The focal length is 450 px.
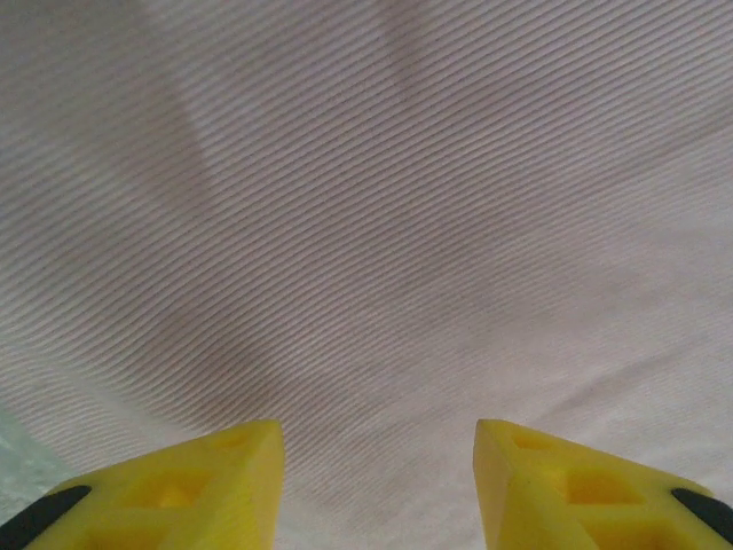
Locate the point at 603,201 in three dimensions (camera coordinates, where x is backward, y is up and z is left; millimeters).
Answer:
(-97, 16, -50)

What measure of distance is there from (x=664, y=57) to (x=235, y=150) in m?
0.085

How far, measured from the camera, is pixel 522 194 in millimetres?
96

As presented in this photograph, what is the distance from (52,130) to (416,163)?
2.85 inches

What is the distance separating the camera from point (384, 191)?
9.5cm

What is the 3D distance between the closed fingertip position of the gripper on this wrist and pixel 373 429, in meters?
0.032

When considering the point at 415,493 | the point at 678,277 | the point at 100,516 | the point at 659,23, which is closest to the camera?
the point at 100,516

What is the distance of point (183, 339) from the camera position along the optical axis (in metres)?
0.109

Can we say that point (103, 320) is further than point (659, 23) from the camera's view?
Yes

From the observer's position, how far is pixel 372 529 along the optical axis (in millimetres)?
143

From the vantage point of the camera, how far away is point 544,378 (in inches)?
4.65

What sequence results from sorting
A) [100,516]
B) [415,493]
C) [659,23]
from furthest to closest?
[415,493]
[659,23]
[100,516]

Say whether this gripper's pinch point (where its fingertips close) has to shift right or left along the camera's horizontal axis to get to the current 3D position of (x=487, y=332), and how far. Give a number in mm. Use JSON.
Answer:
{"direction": "right", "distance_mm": 27}

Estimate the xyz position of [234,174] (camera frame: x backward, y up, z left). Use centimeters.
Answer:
(-9.2, 2.1, 2.8)

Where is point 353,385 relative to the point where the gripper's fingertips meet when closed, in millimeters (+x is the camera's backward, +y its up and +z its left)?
(-24, 6, 6)

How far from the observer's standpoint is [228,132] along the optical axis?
0.291ft

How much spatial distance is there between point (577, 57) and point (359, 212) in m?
0.052

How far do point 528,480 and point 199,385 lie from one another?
0.277 ft

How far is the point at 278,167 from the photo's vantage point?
92 mm

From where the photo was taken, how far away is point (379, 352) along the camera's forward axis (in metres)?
0.113

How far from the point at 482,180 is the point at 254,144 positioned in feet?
0.155

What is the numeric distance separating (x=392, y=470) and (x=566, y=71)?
111mm

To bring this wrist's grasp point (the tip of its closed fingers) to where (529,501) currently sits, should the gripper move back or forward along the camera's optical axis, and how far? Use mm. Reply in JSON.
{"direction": "back", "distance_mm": 31}

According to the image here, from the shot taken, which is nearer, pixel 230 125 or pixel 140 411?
pixel 230 125

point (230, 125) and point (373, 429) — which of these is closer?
point (230, 125)

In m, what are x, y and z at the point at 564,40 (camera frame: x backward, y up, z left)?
(-0.083, 0.044, -0.036)

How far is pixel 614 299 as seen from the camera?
108mm
